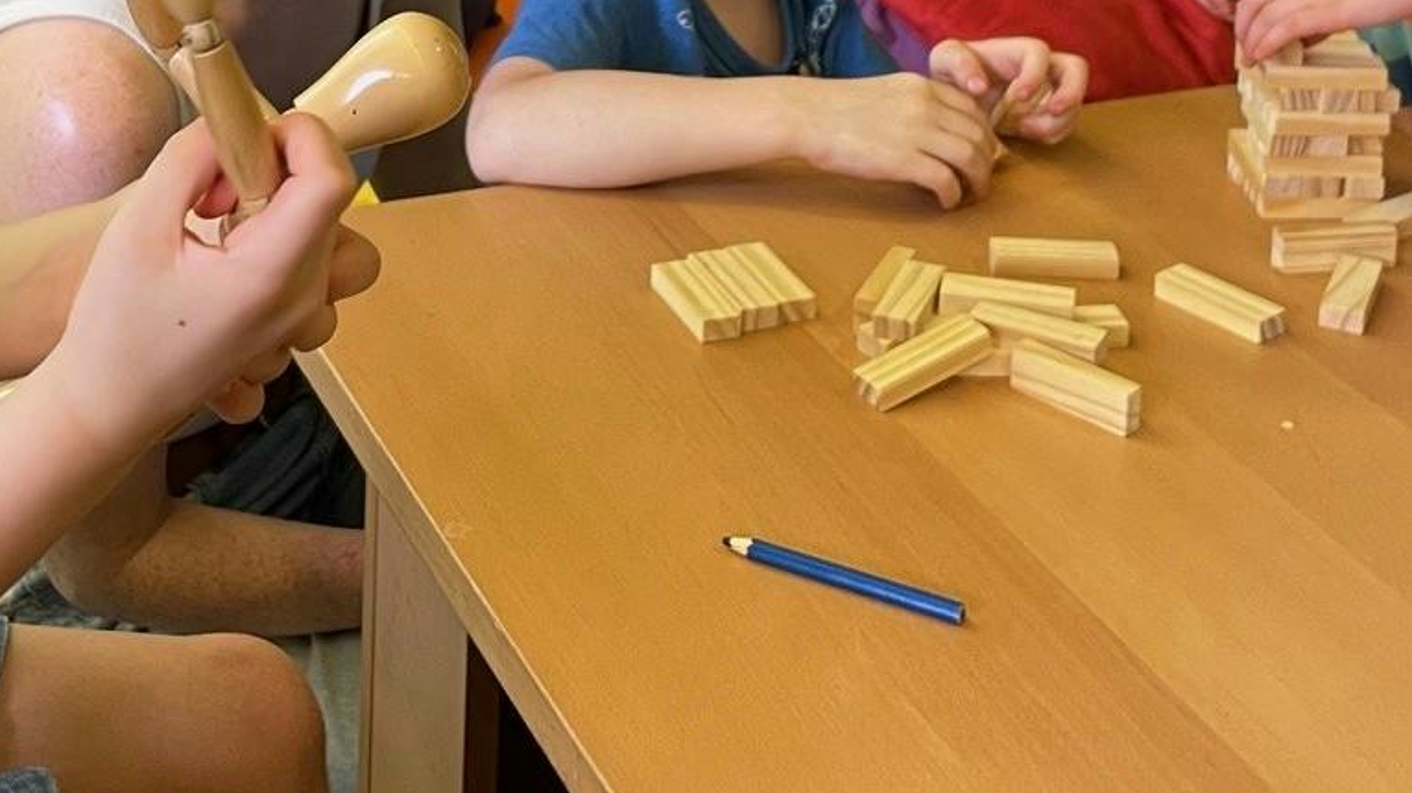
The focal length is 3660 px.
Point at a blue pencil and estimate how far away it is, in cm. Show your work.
Pixel: (849, 579)
Edges: (724, 541), (960, 615)
Span in pixels = √((960 - 724)² + (615 - 541)²) = 247 px
Physical span ≈ 8.4 cm
Distance from the camera = focal length × physical span / span in pixels = 3660 × 8.4 / 247 = 124.5 cm
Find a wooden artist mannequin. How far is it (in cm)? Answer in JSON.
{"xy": [233, 107], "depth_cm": 106.8}
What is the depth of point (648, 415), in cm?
136.9
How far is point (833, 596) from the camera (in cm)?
125.5
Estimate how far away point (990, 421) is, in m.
1.377
